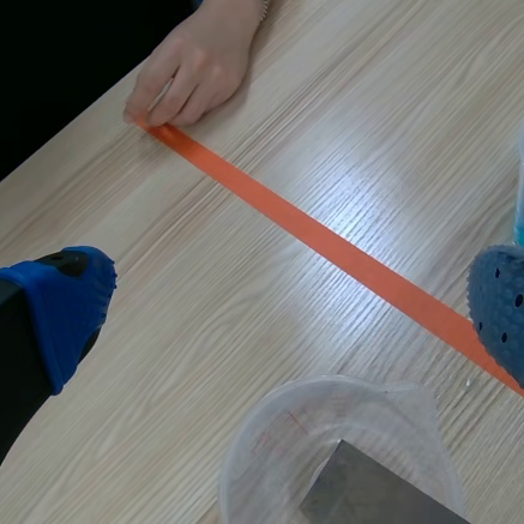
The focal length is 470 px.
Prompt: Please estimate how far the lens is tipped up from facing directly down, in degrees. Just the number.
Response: 33

